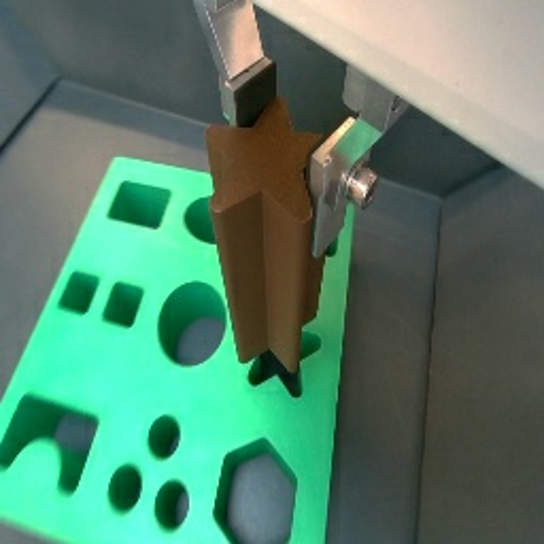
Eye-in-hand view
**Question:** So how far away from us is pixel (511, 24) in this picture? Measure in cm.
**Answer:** The depth is 6.1 centimetres.

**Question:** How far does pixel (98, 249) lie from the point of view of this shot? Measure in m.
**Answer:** Maybe 0.274 metres.

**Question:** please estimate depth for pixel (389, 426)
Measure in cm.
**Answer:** I'd say 26.4 centimetres.

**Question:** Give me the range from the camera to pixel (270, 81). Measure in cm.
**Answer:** Maybe 13.3 centimetres.

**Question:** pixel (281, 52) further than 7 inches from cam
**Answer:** yes

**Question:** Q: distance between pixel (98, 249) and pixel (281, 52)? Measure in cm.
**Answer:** I get 21.6 centimetres.

